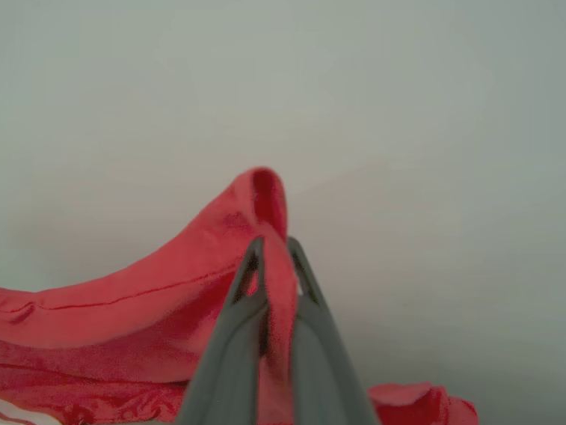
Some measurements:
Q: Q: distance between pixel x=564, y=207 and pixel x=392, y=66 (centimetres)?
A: ~13.6cm
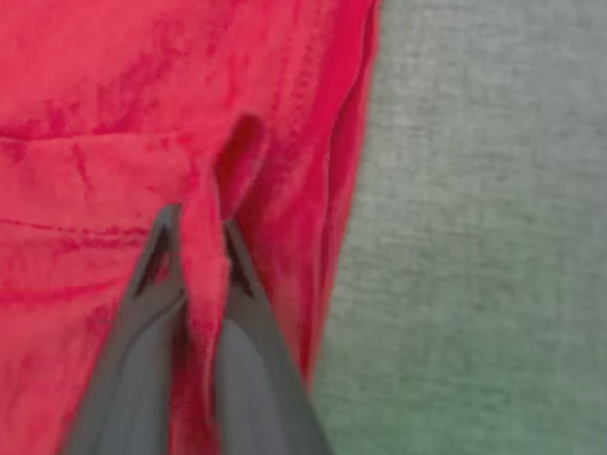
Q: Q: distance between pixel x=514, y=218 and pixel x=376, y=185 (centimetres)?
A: ~2.4cm
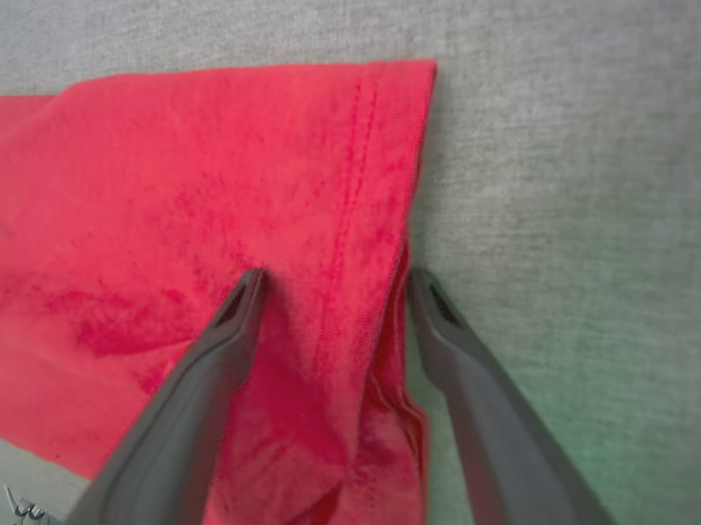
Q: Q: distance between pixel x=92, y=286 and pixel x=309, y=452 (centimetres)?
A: ~10.4cm
